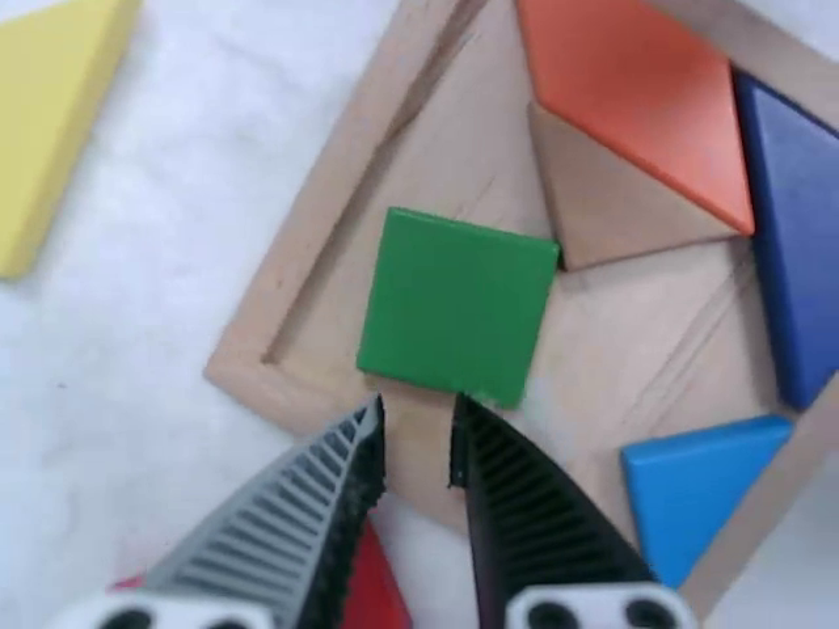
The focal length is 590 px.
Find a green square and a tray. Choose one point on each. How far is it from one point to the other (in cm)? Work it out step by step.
Green square: at (459, 300), depth ~ 12.4 cm
Tray: at (308, 216), depth ~ 12.5 cm
Offset in the image plane ~ 3.7 cm
Depth offset = 12.5 - 12.4 = 0.1 cm
Straight-line distance = sqrt(offset in the image plane**2 + depth offset**2) = sqrt(3.7**2 + 0.1**2) = 3.7 cm
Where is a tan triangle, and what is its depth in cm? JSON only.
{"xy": [611, 203], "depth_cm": 11.8}
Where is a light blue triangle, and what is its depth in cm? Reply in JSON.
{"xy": [695, 484], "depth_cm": 12.4}
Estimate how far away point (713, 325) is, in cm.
12.6
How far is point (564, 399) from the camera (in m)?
0.130
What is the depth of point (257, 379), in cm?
13.1
